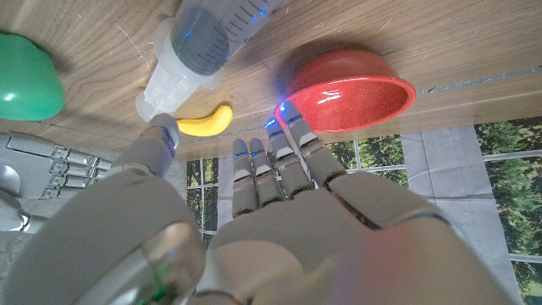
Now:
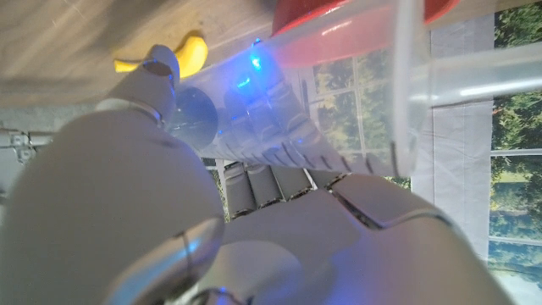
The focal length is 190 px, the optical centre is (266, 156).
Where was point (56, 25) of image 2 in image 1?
[133, 84]
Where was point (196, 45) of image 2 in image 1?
[224, 111]
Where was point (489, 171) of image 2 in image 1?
[515, 279]
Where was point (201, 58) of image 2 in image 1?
[225, 123]
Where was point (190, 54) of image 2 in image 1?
[217, 118]
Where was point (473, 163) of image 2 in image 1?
[493, 266]
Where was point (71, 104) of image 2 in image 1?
[108, 150]
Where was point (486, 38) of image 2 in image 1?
[472, 143]
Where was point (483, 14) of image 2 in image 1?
[464, 125]
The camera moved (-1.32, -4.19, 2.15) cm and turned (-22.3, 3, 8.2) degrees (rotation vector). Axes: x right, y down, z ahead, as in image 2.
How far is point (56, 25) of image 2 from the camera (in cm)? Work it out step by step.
In image 1: (133, 84)
Lens distortion: small, but non-square pixels can throw off triangulation
Depth ≈ 19.2 cm
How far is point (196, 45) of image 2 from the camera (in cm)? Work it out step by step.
In image 1: (224, 111)
Lens distortion: small, but non-square pixels can throw off triangulation
Depth ≈ 25.9 cm
